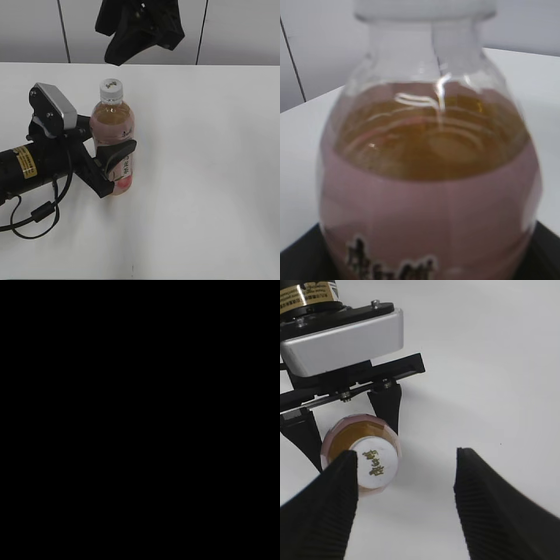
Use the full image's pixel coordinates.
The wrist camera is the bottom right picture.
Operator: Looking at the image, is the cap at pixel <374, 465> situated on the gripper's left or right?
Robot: left
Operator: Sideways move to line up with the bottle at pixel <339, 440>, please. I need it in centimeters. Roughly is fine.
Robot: left 5 cm
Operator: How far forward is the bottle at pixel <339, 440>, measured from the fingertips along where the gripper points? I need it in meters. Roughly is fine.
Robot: 0.07 m
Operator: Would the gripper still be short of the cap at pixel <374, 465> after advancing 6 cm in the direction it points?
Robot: no
